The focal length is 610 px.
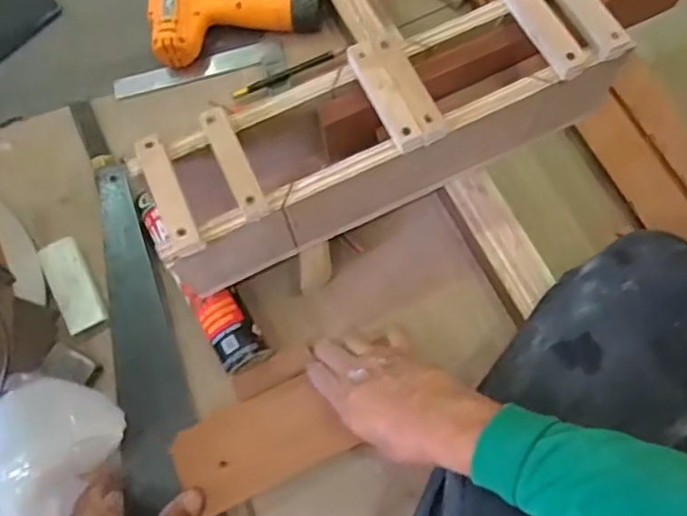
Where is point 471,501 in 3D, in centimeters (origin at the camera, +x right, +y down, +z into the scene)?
(9.4, 17.8, 44.6)

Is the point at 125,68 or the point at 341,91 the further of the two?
the point at 125,68

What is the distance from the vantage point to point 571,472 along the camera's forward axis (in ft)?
1.234

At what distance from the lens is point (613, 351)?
18.31 inches

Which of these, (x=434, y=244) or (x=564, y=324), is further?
(x=434, y=244)

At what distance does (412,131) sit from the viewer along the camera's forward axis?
0.488 m

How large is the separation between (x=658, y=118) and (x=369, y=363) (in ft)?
2.407

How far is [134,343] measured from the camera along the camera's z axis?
60.9 centimetres

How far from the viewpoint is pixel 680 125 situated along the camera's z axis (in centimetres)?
96.9

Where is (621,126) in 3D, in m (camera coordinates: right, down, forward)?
(0.455, -0.214, 0.971)

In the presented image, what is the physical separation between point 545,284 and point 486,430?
0.209 metres

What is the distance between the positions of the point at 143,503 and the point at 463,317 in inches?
13.83

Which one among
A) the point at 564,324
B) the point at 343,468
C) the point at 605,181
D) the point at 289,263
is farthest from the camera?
the point at 605,181

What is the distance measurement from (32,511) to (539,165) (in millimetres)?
893

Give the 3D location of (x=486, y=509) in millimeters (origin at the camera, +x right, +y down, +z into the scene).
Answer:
(103, 181, 438)

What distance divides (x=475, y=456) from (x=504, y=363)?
11.5 cm

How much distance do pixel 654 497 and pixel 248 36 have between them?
2.039 ft

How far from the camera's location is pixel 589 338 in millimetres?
474

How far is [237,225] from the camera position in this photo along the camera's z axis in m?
0.485

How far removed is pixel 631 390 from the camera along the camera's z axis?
0.444 metres

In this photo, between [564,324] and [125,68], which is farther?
[125,68]

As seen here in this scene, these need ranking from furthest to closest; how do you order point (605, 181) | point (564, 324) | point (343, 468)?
1. point (605, 181)
2. point (343, 468)
3. point (564, 324)

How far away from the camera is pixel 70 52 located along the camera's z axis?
0.726 metres
